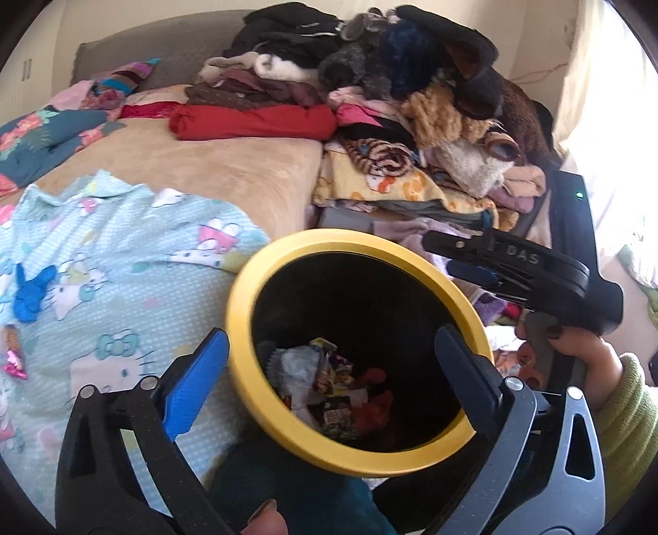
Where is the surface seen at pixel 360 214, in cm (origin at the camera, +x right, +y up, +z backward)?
(10.2, 15.4, -81.2)

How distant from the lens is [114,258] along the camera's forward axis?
8.67 inches

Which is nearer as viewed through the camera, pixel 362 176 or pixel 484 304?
pixel 484 304

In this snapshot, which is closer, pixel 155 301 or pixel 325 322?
pixel 155 301

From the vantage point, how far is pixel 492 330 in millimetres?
442

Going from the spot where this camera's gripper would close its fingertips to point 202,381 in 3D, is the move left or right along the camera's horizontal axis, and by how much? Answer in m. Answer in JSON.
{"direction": "left", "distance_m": 0.048}

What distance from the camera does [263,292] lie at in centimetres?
23.1

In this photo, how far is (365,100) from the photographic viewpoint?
26.49 inches

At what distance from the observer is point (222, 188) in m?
0.40

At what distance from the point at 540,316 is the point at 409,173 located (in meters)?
0.71

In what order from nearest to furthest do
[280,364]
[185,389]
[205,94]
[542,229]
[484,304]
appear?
[185,389] → [280,364] → [484,304] → [205,94] → [542,229]

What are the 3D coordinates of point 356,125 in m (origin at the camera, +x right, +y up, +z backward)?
(0.090, 0.435, -0.724)

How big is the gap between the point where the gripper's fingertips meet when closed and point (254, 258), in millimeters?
125

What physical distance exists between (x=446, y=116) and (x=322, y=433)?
807mm

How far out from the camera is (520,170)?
25.26 inches

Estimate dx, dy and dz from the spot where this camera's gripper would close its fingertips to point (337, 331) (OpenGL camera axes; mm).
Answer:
(15, -78, -274)

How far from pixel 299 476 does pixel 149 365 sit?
0.15m

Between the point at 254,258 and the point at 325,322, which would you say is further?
the point at 325,322

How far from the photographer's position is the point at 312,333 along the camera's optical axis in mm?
395

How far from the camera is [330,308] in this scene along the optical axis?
36.6 centimetres

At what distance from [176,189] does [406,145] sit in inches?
25.82

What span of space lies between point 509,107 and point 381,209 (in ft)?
2.06

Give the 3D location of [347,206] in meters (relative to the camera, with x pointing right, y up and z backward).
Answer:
(0.062, 0.183, -0.826)

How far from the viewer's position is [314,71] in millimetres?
693

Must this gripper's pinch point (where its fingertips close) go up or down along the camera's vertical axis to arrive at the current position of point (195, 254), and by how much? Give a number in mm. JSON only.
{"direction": "up", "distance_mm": 42}

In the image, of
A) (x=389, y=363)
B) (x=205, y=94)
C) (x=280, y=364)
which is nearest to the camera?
(x=280, y=364)

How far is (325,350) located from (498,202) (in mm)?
793
